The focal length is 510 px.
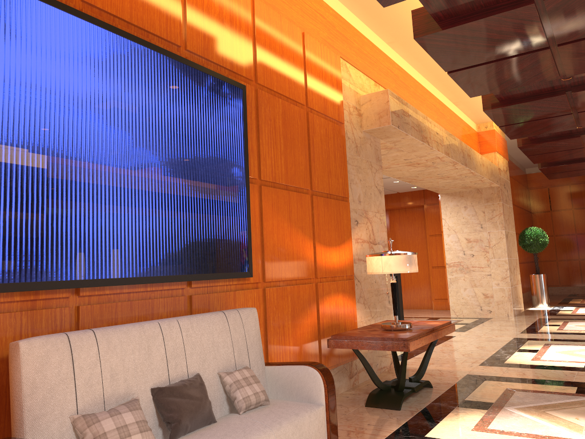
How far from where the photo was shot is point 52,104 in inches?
98.3

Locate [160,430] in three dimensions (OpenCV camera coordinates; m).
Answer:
(-0.64, 1.12, 2.46)

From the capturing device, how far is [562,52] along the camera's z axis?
5279 mm

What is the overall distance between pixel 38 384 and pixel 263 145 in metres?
2.48

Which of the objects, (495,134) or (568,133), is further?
(495,134)

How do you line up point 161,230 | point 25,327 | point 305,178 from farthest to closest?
point 305,178 → point 161,230 → point 25,327

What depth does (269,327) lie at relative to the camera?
12.7 feet

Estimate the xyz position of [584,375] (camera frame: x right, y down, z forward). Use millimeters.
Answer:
(2892, 1745, 5020)

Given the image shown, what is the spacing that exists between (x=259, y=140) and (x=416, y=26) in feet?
6.55

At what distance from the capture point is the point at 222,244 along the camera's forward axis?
3.44 meters

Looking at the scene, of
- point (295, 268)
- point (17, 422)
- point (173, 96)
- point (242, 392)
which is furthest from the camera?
point (295, 268)

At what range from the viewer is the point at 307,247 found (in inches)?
176

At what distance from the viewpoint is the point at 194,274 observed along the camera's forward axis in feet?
10.4

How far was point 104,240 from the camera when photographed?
2656 millimetres

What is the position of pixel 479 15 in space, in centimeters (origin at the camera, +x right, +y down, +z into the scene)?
(165, -163, 449)

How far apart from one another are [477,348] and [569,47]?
397 centimetres

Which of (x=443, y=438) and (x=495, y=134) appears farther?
(x=495, y=134)

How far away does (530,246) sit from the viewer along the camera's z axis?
12.4 meters

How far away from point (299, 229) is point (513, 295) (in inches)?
317

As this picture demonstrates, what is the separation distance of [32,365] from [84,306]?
0.53m

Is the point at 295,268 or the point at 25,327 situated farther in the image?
the point at 295,268

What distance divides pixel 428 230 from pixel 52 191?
37.8 ft

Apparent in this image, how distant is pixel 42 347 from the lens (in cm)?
211
